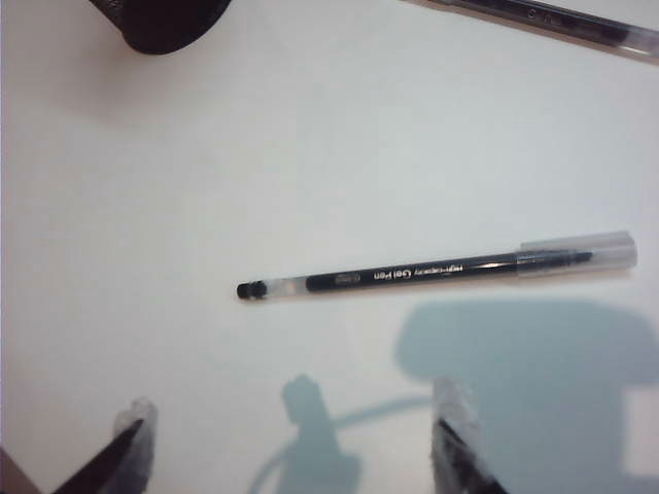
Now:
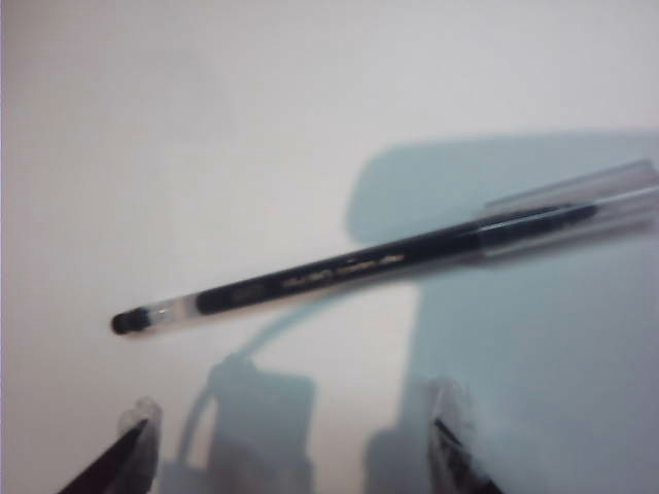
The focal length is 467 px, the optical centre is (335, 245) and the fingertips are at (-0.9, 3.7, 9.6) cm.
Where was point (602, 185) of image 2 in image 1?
[598, 241]
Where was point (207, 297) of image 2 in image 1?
[314, 280]
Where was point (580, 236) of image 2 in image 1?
[581, 271]
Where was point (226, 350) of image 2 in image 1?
[320, 320]
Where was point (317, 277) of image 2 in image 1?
[400, 274]
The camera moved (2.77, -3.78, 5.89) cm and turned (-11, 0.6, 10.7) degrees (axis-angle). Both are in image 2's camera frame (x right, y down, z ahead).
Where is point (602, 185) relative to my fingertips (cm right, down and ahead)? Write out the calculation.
Match in image 1: (598, 241)
Lens distortion: small
Without the rotation = (598, 241) rotated by (11, -0.6, -10.7) degrees = (586, 101)
Parallax in y = 101 - 185 = -84 px
Pixels from centre = 101 - 245 = -144 px
Depth = (focal length × move down - pixels from centre × move ahead) / parallax = (467 × (-3.78) - (-144) × 5.89) / (-84) = (-1765.26 - (-848.16)) / (-84) = -917.1 / (-84) = 10.9 cm
Right of the camera = (x - centre x) × depth / focal length = (602 - 335) × 10.9 / 467 = 6.2 cm
Down from the camera = (y - centre y) × depth / focal length = (185 - 245) × 10.9 / 467 = -1.4 cm
From the fingertips = (right, down, depth) - fingertips = (6.2, -1.4, 10.9) - (-0.9, 3.7, 9.6) = (7.1, -5.1, 1.3) cm
Would the fingertips close on that exact spot? no
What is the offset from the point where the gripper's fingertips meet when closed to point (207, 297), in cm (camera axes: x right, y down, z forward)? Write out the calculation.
Match in image 1: (314, 280)
Lens distortion: small
Without the rotation = (314, 280) rotated by (11, -0.6, -10.7) degrees = (308, 194)
Parallax in y = 194 - 297 = -103 px
Pixels from centre = 194 - 245 = -51 px
Depth = (focal length × move down - pixels from centre × move ahead) / parallax = (467 × (-3.78) - (-51) × 5.89) / (-103) = (-1765.26 - (-300.39)) / (-103) = -1464.87 / (-103) = 14.2 cm
Right of the camera = (x - centre x) × depth / focal length = (207 - 335) × 14.2 / 467 = -3.9 cm
Down from the camera = (y - centre y) × depth / focal length = (297 - 245) × 14.2 / 467 = 1.6 cm
From the fingertips = (right, down, depth) - fingertips = (-3.9, 1.6, 14.2) - (-0.9, 3.7, 9.6) = (-3.0, -2.1, 4.6) cm
Would the fingertips close on that exact spot? no
